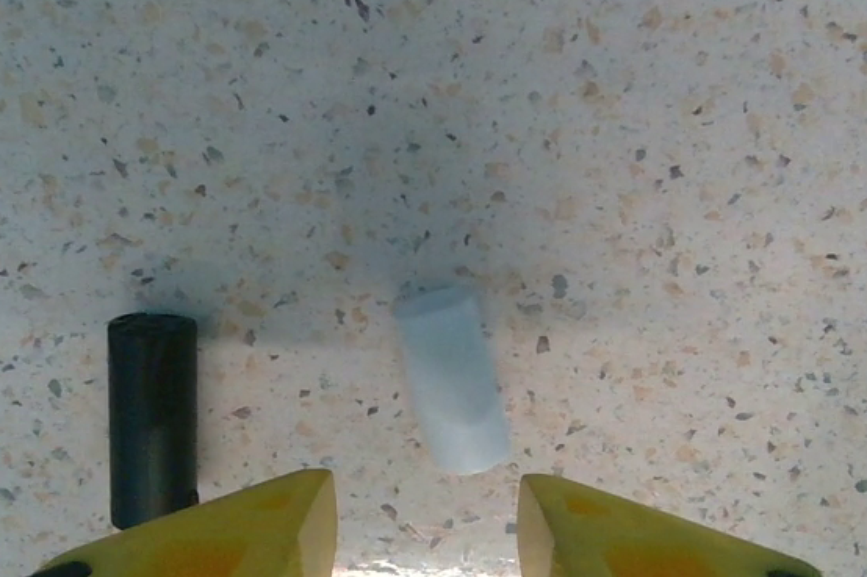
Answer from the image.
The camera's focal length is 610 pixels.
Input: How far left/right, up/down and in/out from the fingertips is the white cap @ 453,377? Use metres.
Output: 0.005 m to the right, 0.003 m up and 0.029 m forward
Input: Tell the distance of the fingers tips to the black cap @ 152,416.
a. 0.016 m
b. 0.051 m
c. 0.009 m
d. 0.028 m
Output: b.
